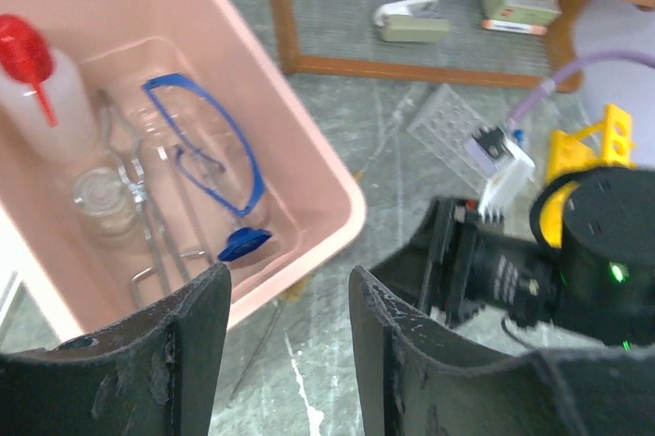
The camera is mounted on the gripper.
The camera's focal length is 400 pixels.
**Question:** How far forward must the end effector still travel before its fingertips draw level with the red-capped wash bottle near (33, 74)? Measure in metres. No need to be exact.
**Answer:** Around 0.15m

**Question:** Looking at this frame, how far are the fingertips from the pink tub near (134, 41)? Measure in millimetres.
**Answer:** Around 343mm

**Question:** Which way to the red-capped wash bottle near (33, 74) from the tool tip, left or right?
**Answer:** Left

